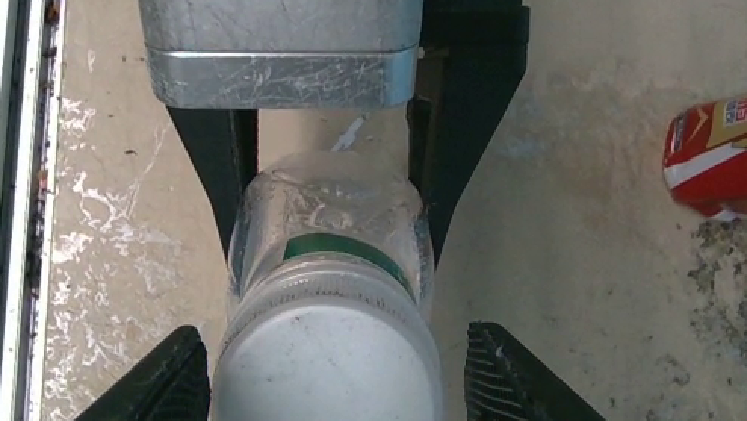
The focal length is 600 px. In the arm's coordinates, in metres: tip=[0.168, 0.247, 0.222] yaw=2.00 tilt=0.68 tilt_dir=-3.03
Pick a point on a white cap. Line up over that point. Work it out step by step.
White cap: at (328, 371)
Spot straight below the gripper: (336, 351)
Error right in the picture ≈ -0.001 m
Error up in the picture ≈ -0.003 m
Picture right, in the arm's axes = (cos(yaw), sin(yaw)) = (cos(2.00), sin(2.00)) = (-0.416, 0.909)
Picture up, in the arm's axes = (-sin(yaw), cos(yaw)) = (-0.909, -0.416)
Move = error right · picture right + error up · picture up = -0.001 · (-0.416, 0.909) + (-0.003) · (-0.909, -0.416) = (0.003, 0.000) m
Goal = tip + move = (0.168, 0.247) + (0.003, 0.000) = (0.171, 0.247) m
Length of the move = √(0.003² + 0.000²) = 0.003 m
Already lined up (within 0.02 m)? 0.003 < 0.02, so yes
